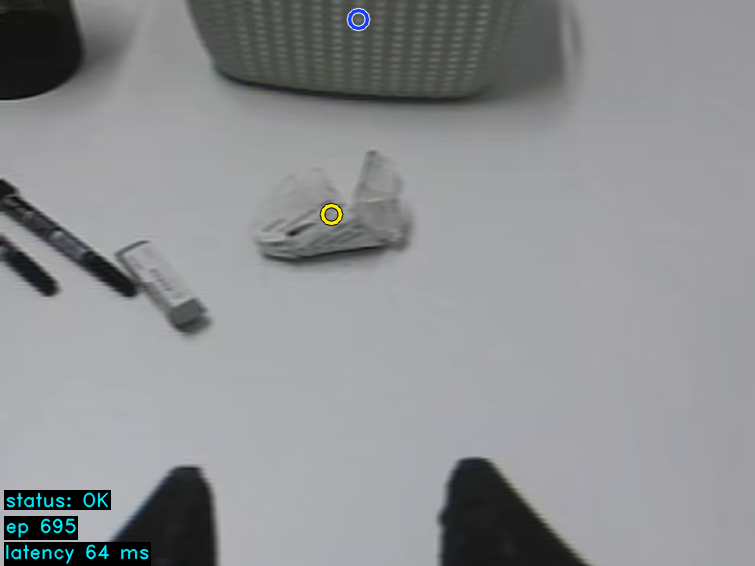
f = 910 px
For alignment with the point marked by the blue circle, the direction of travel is right.
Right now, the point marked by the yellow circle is 13 inches from the gripper tips.
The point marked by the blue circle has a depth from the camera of 18 inches.
